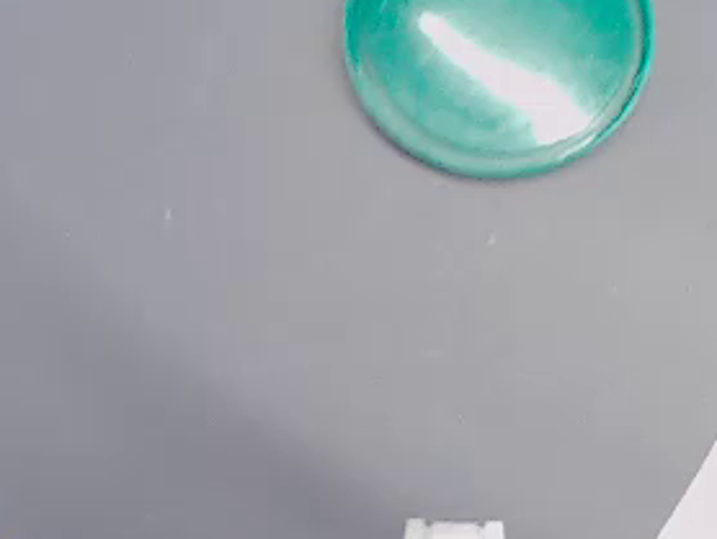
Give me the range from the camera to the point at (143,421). about 7.9 in
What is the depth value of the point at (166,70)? about 8.2 in
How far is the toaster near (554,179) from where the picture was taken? not in view
